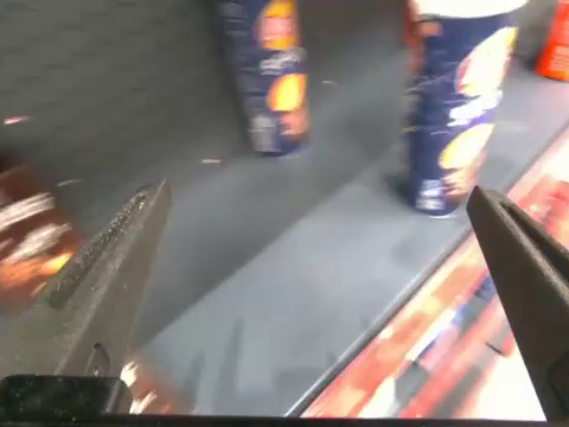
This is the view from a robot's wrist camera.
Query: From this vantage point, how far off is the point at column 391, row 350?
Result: That's 0.313 m.
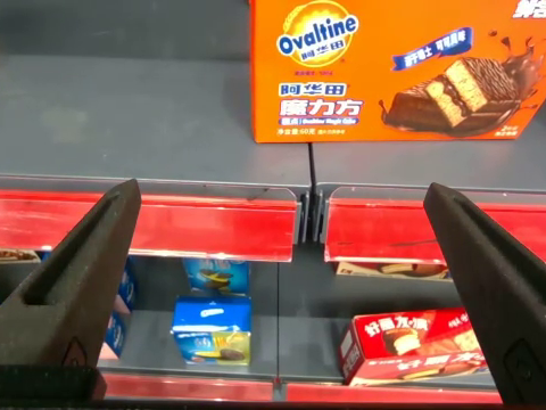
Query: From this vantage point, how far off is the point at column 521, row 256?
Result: That's 0.091 m.
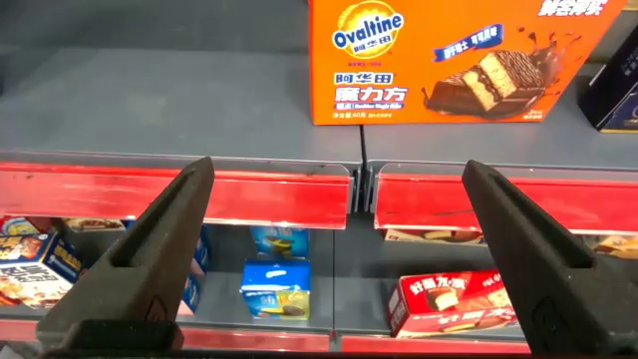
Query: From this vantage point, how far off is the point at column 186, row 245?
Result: That's 0.096 m.
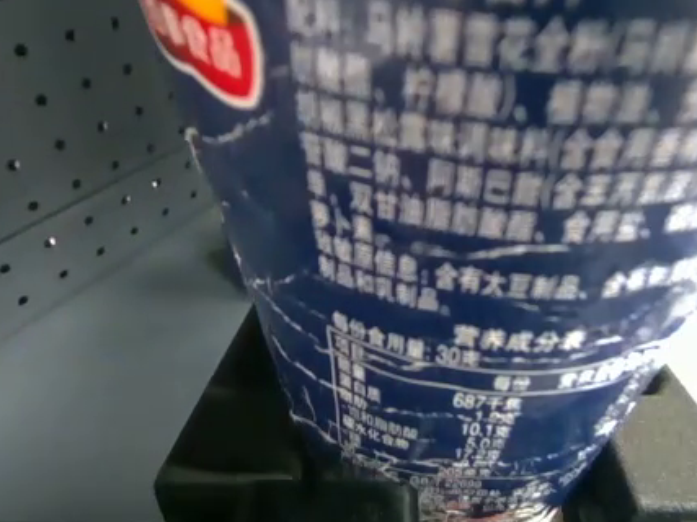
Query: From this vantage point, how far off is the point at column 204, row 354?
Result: That's 0.275 m.
